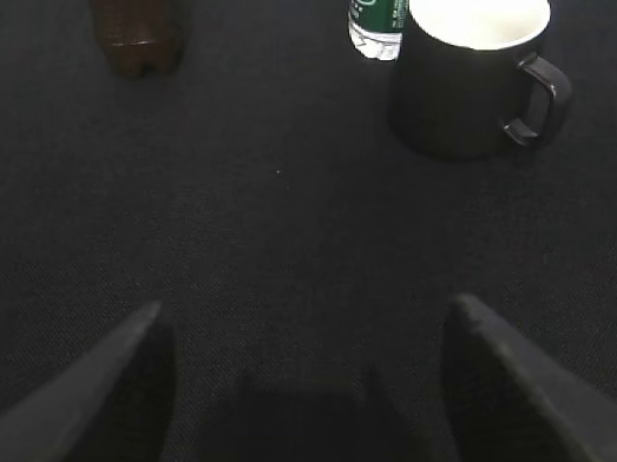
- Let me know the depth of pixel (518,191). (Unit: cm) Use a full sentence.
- By my estimate, pixel (518,191) is 34.4 cm from the camera.
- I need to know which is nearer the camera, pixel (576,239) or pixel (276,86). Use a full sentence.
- Looking at pixel (576,239) and pixel (276,86), the camera sits closer to pixel (576,239).
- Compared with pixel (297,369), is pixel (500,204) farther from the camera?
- yep
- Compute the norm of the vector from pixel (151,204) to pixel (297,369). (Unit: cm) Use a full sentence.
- Taking depth into account, pixel (151,204) and pixel (297,369) are 14.1 cm apart.
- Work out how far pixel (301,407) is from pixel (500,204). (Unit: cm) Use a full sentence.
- Pixel (500,204) lies at a distance from pixel (301,407) of about 16.5 cm.
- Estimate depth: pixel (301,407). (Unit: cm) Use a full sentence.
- Pixel (301,407) lies at roughly 28.0 cm from the camera.
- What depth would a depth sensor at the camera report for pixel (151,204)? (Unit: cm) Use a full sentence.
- From the viewpoint of this photo, pixel (151,204) is 35.7 cm away.
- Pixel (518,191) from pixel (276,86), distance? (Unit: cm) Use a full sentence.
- The straight-line distance between pixel (518,191) and pixel (276,86) is 18.1 cm.
